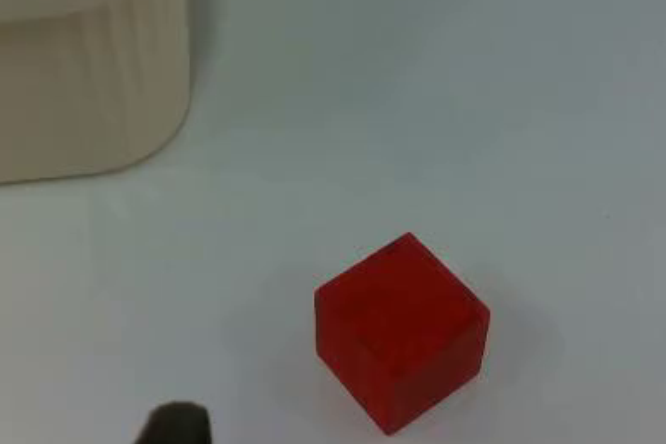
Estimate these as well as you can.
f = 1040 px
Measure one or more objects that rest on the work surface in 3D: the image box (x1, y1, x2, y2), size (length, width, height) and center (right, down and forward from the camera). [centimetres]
- red cube: [316, 234, 490, 434], [5.1, 4.9, 5.2], [2.5, 4.8, 41.9] cm

